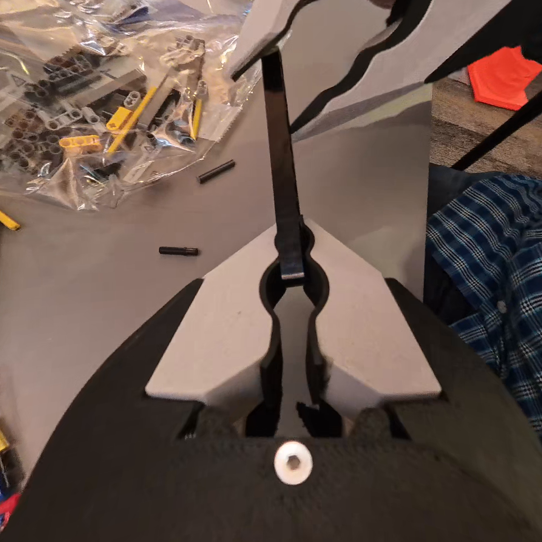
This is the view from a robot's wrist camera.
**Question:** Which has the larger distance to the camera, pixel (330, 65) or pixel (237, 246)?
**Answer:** Pixel (330, 65)

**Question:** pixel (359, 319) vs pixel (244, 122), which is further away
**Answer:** Pixel (244, 122)

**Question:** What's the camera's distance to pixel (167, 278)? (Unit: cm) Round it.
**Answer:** 20 cm

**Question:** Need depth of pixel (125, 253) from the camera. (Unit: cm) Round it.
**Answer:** 20 cm

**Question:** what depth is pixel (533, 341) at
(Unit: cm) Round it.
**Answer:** 18 cm

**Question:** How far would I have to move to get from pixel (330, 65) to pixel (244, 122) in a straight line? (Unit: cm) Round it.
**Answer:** 11 cm

